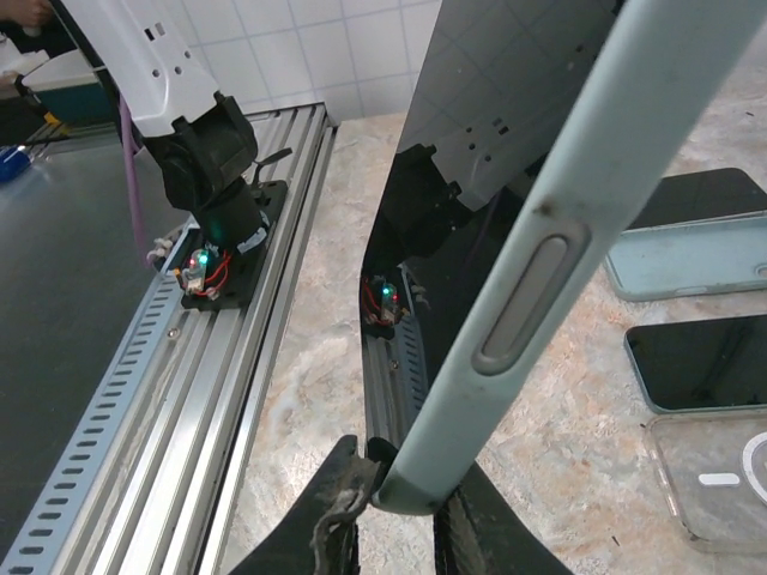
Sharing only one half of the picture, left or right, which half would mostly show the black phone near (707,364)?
Right.
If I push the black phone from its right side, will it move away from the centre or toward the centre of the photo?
Toward the centre.
